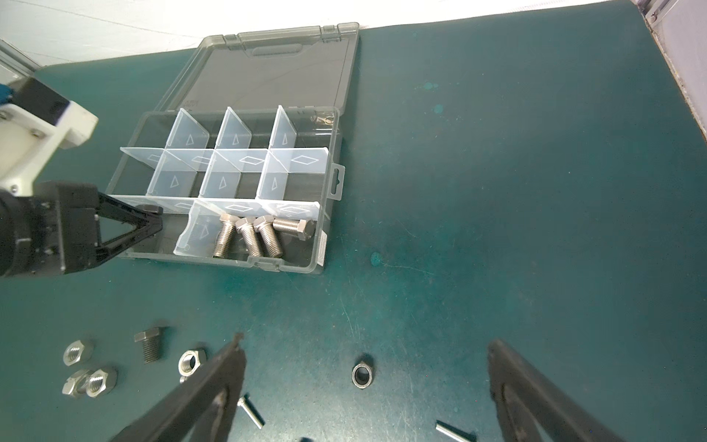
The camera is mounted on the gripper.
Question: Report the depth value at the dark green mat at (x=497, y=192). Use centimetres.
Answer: About 30.7 centimetres

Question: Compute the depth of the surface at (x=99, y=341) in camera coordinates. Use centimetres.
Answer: About 31.2 centimetres

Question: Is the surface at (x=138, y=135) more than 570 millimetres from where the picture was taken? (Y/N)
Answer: N

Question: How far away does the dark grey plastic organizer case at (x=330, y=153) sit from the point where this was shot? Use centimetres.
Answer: About 30.0 centimetres

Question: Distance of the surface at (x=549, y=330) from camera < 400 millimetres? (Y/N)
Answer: Y

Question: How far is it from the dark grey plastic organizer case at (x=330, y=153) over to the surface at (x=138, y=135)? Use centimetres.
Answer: About 29.2 centimetres

